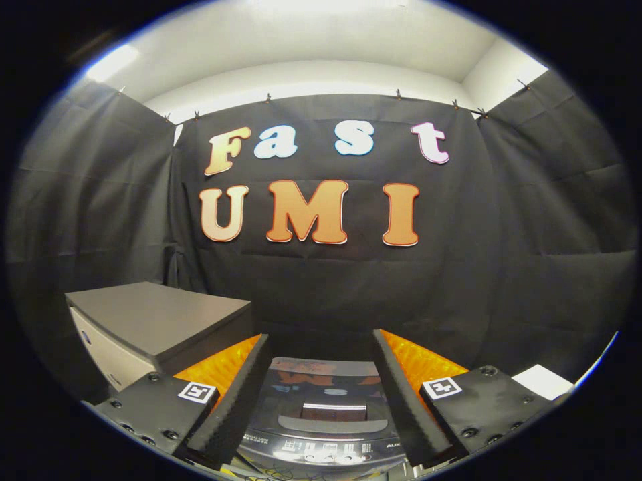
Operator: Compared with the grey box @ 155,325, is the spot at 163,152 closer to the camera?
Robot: no
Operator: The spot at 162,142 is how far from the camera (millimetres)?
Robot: approx. 1078 mm
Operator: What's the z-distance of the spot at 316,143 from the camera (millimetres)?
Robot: approx. 1069 mm
